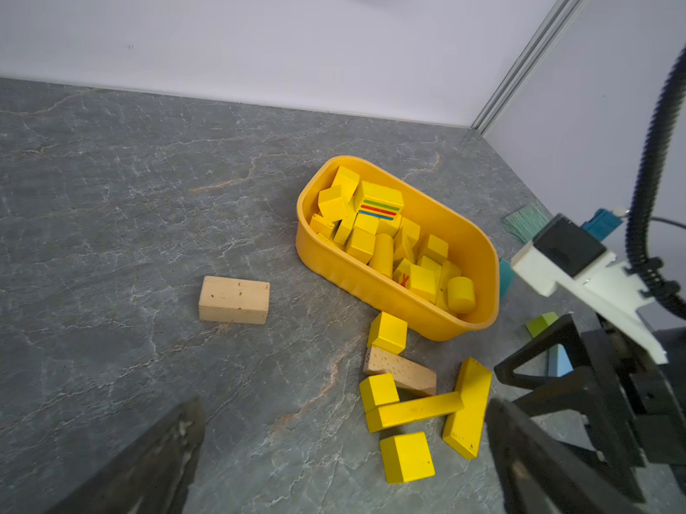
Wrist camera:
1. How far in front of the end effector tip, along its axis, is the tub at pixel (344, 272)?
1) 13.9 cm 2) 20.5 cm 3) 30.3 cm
2
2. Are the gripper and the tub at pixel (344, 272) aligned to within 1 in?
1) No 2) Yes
1
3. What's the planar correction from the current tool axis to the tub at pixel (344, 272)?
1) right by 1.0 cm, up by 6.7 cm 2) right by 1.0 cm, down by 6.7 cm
2
